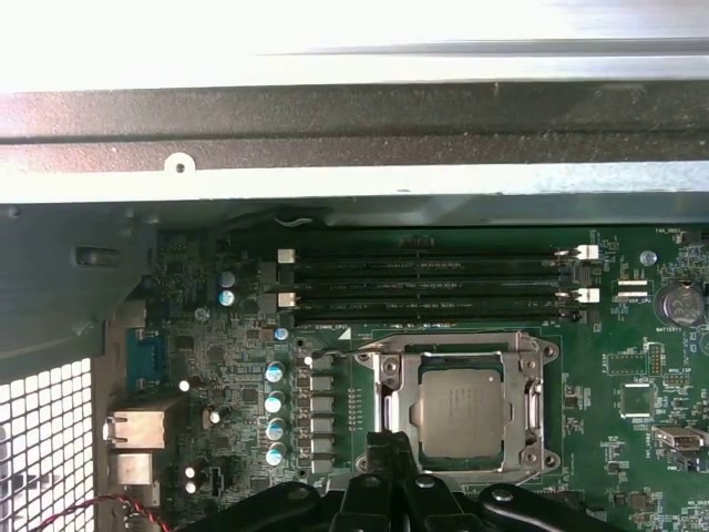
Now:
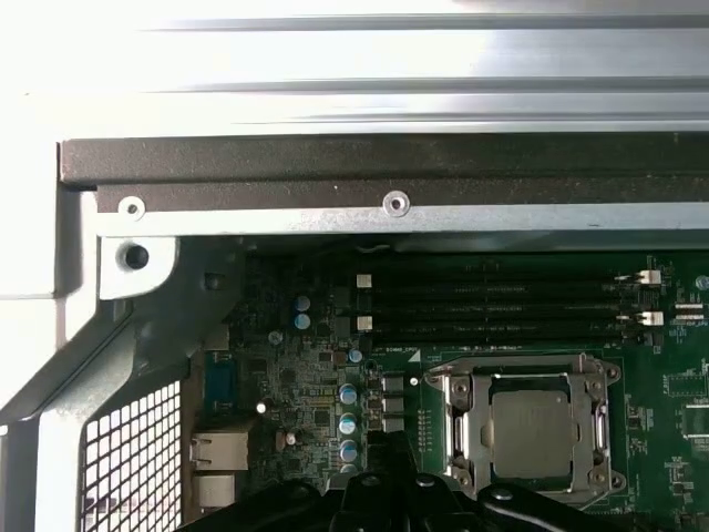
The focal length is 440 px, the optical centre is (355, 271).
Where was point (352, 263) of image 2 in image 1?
[281, 237]
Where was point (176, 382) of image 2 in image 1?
[85, 360]
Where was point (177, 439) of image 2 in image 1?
[87, 418]
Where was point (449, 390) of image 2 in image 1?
[378, 369]
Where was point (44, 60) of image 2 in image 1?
out of view
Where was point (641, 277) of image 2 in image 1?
[579, 252]
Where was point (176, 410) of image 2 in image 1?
[85, 388]
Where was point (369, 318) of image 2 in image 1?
[291, 295]
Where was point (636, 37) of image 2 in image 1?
out of view
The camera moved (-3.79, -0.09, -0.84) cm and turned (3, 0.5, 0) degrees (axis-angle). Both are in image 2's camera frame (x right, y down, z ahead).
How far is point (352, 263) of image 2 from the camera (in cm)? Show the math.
In image 1: (281, 237)
Lens distortion: small
Without the rotation = (281, 237) rotated by (-3, -0.5, 0) degrees = (277, 260)
Shift in x = 277 - 352 = -75 px
Pixels from centre = 277 - 355 = -78 px
Depth = (focal length · move right - pixels from centre · move ahead) / shift = (440 · (-3.79) - (-78) · (-0.84)) / (-75) = (-1667.6 - 65.52) / (-75) = -1733.12 / (-75) = 23.1 cm
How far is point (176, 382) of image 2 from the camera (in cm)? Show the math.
In image 1: (85, 360)
Lens distortion: small
Without the rotation = (85, 360) rotated by (-3, -0.5, 0) degrees = (76, 385)
Shift in x = 76 - 176 = -100 px
Pixels from centre = 76 - 355 = -279 px
Depth = (focal length · move right - pixels from centre · move ahead) / shift = (440 · (-3.79) - (-279) · (-0.84)) / (-100) = (-1667.6 - 234.36) / (-100) = -1901.96 / (-100) = 19.0 cm
